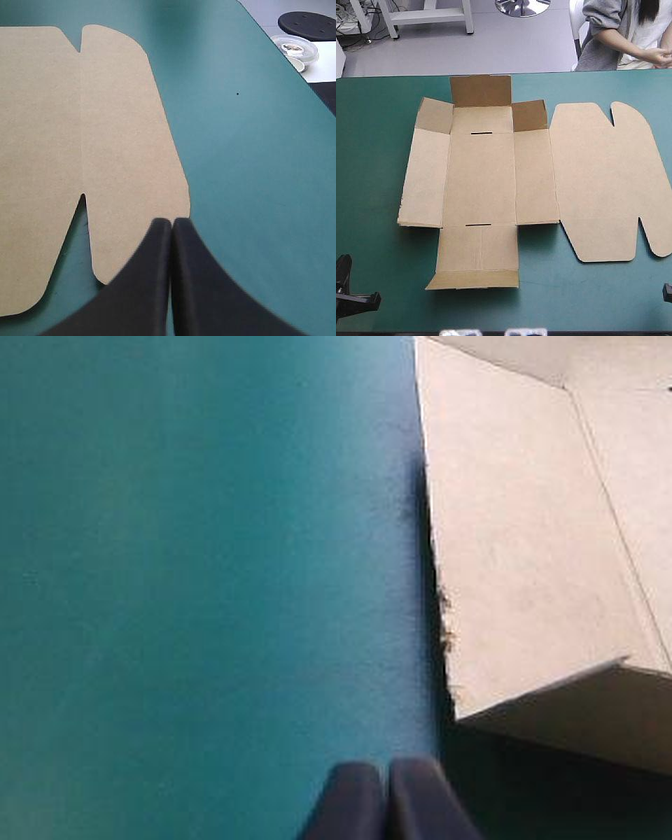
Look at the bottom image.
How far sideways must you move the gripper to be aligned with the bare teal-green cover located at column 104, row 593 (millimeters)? left by 119 mm
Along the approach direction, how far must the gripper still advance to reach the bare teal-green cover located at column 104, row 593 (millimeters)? 283 mm
